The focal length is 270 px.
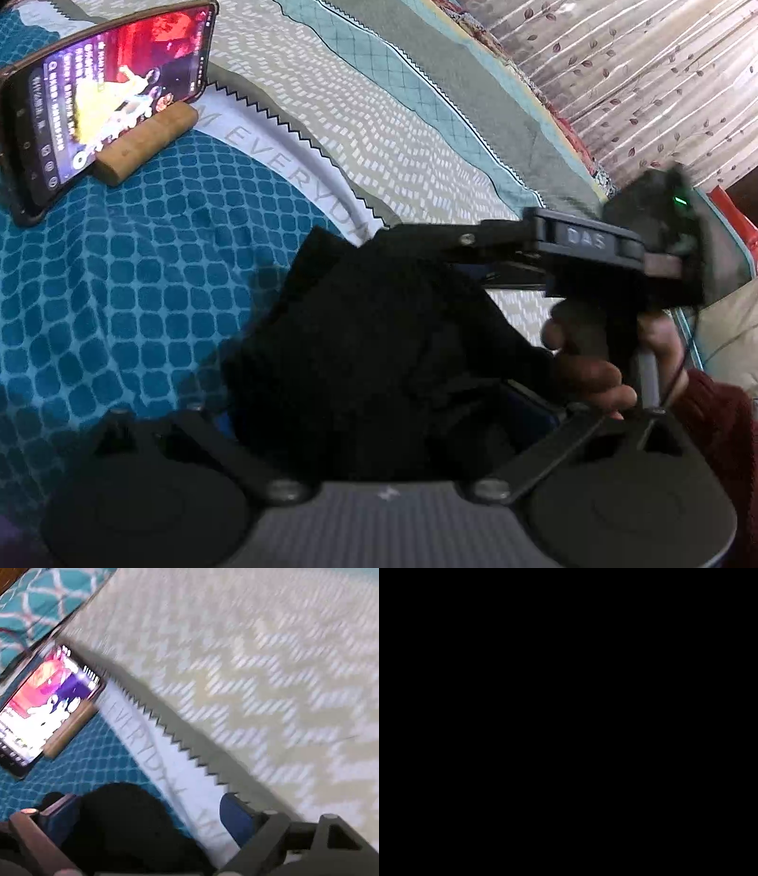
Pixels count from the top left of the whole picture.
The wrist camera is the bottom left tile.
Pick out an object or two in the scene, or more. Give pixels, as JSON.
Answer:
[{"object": "pants", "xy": [126, 820]}]

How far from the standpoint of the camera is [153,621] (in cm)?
42.7

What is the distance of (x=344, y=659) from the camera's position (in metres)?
0.248

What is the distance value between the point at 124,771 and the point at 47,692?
0.132 m

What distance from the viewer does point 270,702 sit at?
25.5cm

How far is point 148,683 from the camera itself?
326 millimetres

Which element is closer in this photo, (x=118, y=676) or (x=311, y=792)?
(x=311, y=792)

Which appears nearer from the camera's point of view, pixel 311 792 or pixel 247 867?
pixel 247 867

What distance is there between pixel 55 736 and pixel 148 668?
0.145 meters

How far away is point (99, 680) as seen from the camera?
31.5cm

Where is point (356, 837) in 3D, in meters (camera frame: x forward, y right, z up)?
(0.074, 0.057, -0.037)

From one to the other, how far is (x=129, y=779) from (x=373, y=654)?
28.8 cm

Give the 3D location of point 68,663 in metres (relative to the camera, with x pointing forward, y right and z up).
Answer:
(0.297, -0.140, 0.071)

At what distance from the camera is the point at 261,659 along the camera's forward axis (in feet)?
0.953

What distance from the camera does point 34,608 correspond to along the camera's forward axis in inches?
21.40

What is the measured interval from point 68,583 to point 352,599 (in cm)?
60.1

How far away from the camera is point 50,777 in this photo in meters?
0.288

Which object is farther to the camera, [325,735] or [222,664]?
[222,664]
